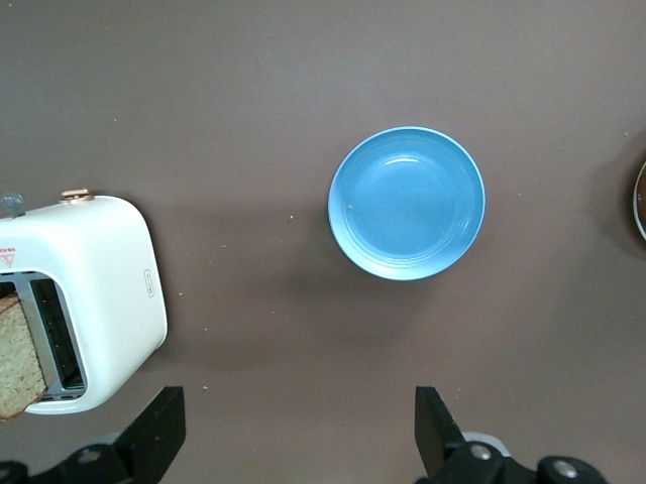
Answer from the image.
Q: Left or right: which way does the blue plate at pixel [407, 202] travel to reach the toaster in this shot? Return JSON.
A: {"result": "left"}
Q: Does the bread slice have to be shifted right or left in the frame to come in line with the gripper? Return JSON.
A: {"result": "right"}
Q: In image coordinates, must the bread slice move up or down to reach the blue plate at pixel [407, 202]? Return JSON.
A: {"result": "up"}
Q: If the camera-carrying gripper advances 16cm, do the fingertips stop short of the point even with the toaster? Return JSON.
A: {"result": true}
